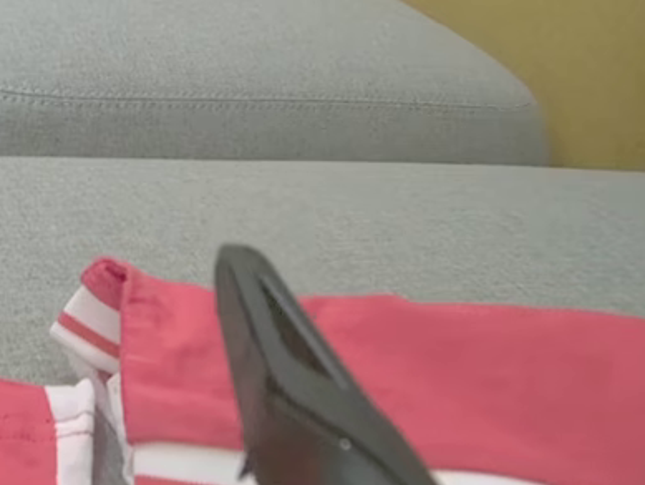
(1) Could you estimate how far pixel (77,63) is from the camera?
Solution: 52.4 cm from the camera.
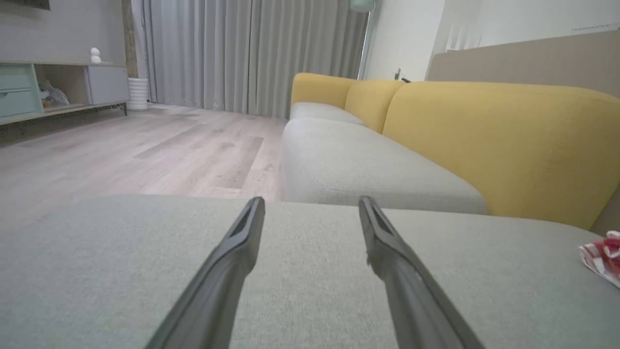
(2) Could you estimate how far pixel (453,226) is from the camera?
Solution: 40.0 cm from the camera.
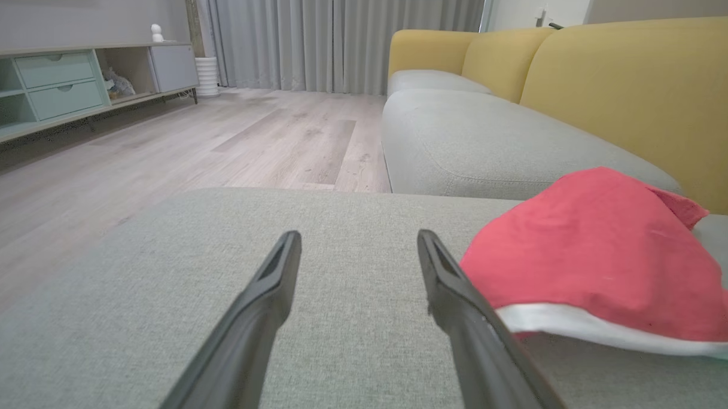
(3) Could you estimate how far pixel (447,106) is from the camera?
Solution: 101.3 cm from the camera.
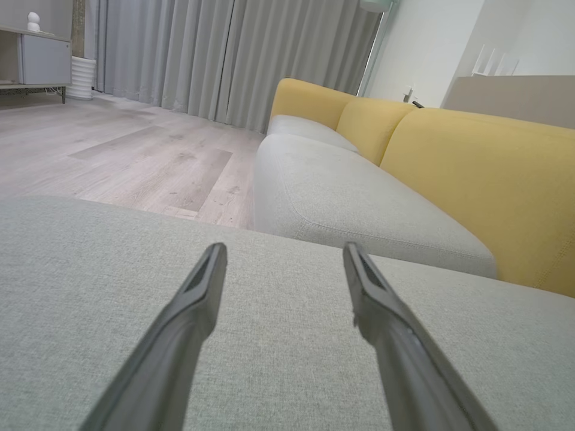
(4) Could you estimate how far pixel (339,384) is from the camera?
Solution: 20.3 cm from the camera.
